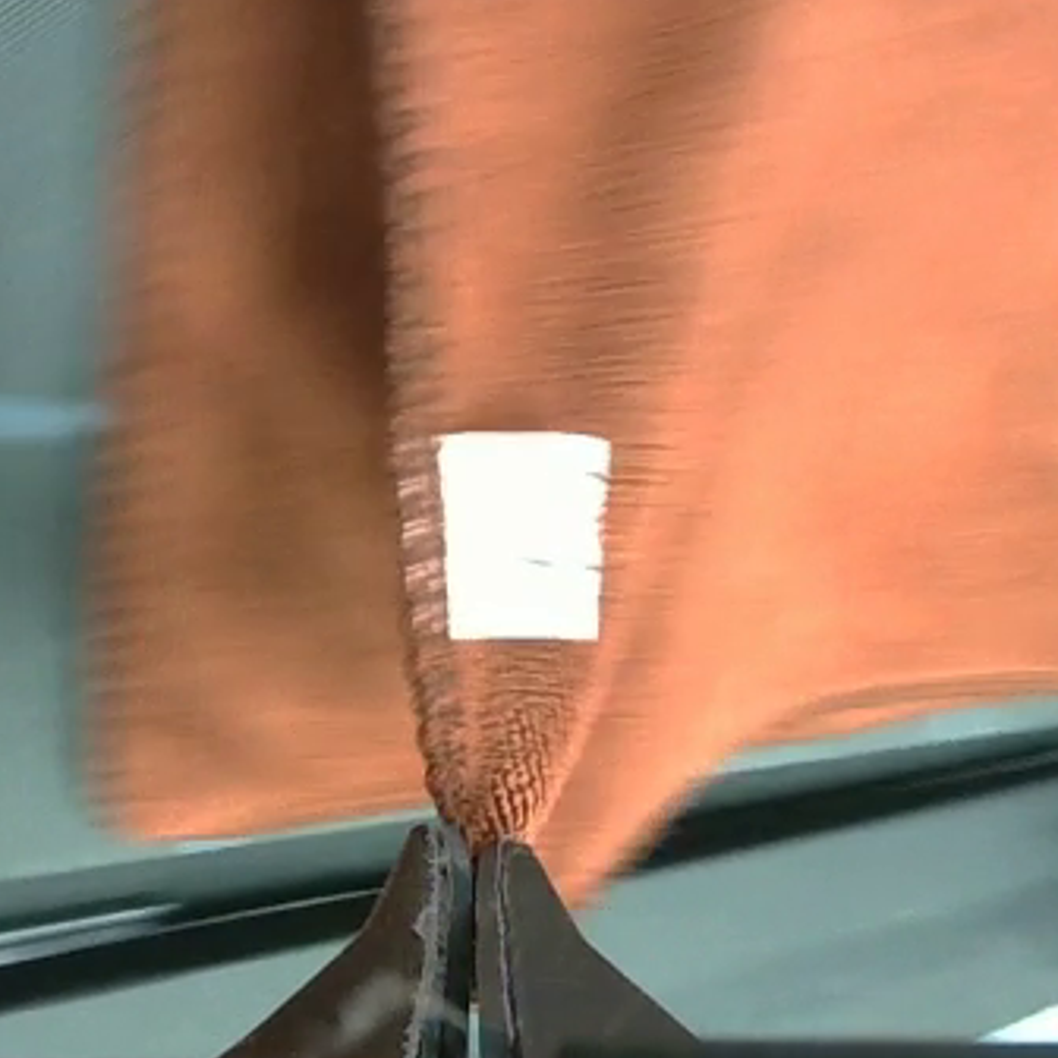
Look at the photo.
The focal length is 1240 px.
For this photo, is the white label seen at 521,489 or the brown towel closer to the camera? the white label
Teleop here, how wide is the white label seen at 521,489 so I can set the jaws (cm)? roughly 2.0 centimeters
